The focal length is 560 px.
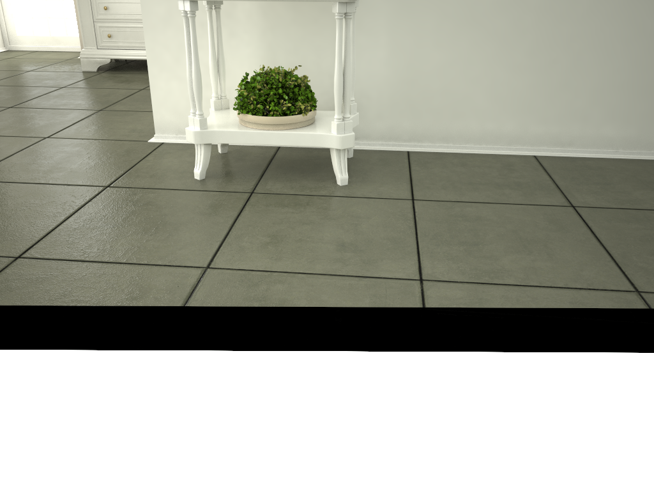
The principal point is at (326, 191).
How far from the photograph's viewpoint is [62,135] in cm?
290

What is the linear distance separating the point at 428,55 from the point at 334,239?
113 cm

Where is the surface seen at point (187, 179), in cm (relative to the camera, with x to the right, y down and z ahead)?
(-57, -5, 231)

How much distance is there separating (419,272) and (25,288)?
3.59 feet

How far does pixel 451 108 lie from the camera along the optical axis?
8.57ft

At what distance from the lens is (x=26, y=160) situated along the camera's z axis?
253 cm

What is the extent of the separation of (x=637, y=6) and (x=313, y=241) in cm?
174

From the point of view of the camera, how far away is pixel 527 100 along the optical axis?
256 cm

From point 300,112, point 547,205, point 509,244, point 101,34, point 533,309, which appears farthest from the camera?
point 101,34

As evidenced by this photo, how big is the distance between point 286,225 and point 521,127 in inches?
51.9

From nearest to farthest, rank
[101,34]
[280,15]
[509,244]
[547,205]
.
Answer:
[509,244] < [547,205] < [280,15] < [101,34]

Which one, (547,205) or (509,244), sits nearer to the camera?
(509,244)

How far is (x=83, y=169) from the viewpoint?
2.42m

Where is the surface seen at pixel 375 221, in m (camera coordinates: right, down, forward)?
(0.17, 0.10, 1.94)

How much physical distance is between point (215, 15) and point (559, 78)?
5.04 feet

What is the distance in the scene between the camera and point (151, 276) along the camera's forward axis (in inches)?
62.8

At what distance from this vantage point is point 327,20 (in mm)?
2522

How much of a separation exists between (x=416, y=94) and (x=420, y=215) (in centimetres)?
81

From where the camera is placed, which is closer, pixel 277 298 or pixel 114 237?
pixel 277 298

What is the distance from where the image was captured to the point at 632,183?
230 centimetres

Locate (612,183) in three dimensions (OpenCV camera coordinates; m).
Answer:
(1.16, -0.04, 2.30)

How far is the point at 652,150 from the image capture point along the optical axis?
259cm

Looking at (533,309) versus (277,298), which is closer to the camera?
(277,298)
